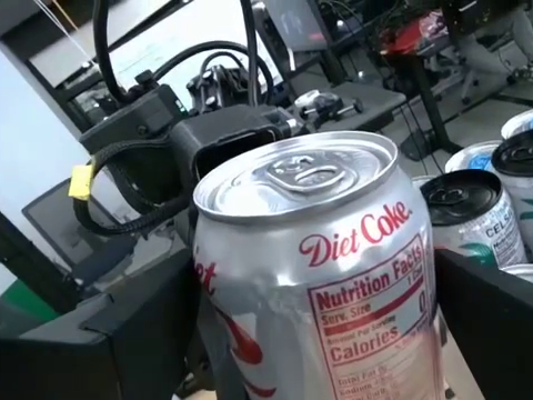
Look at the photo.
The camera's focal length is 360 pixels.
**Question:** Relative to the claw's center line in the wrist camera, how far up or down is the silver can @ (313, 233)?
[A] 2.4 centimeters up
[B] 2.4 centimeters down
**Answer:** [A]

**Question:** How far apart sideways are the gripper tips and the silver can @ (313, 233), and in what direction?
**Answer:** 0.6 centimeters left

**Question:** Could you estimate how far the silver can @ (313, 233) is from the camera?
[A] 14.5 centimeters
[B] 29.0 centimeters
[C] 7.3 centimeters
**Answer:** [C]

